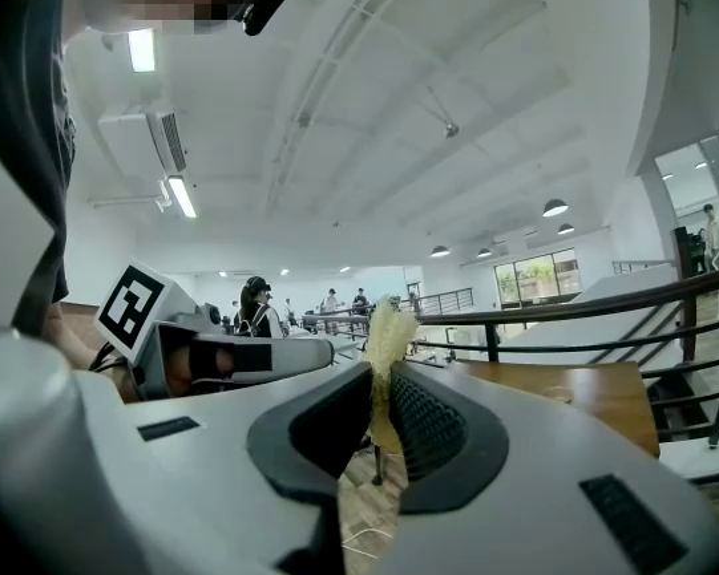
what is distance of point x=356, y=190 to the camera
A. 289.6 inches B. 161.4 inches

B

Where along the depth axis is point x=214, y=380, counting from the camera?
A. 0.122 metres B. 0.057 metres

A

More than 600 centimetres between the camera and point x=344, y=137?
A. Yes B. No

B

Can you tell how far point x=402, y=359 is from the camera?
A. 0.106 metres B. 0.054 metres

A

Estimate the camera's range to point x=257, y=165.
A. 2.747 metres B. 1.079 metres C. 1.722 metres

A

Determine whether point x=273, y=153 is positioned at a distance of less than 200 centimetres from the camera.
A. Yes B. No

B

